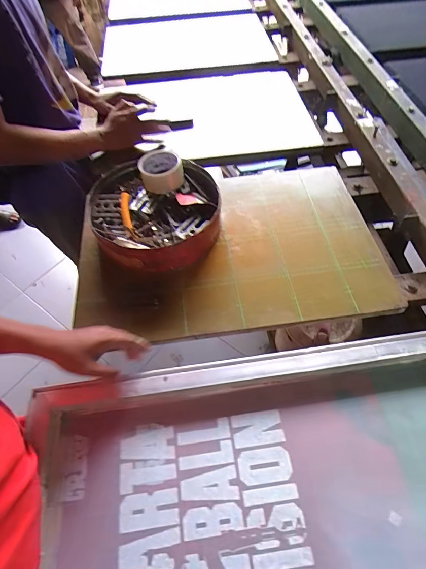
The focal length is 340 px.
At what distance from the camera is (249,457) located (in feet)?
1.555

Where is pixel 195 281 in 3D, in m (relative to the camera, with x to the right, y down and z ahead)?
(-0.033, -0.005, 0.641)

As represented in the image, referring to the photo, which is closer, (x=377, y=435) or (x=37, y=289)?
(x=377, y=435)

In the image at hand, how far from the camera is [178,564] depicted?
412 mm

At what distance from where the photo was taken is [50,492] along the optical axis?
1.483ft

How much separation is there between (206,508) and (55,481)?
208 millimetres

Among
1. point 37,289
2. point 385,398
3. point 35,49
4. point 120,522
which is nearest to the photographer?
point 120,522

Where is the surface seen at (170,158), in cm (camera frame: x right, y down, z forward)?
(-8.9, -26.5, 71.1)

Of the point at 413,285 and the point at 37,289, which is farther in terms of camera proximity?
the point at 37,289

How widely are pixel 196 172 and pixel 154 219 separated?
5.61 inches

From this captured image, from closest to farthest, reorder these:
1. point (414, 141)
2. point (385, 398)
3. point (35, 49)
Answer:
1. point (385, 398)
2. point (35, 49)
3. point (414, 141)

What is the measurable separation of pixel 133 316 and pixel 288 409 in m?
0.302

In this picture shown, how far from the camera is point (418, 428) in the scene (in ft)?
1.539

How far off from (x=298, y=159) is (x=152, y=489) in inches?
32.27

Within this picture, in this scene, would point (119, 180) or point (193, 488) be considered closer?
point (193, 488)

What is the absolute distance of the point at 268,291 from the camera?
626 millimetres

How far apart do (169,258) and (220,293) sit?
116mm

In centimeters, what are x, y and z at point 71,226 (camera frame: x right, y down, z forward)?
(-39.5, -16.2, 93.9)

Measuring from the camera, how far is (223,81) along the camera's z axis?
3.564 ft

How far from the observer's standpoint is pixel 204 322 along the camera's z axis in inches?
23.17

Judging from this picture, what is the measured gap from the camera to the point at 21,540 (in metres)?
0.335

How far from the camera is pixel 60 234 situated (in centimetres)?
96.5

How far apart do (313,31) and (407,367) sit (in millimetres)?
1375
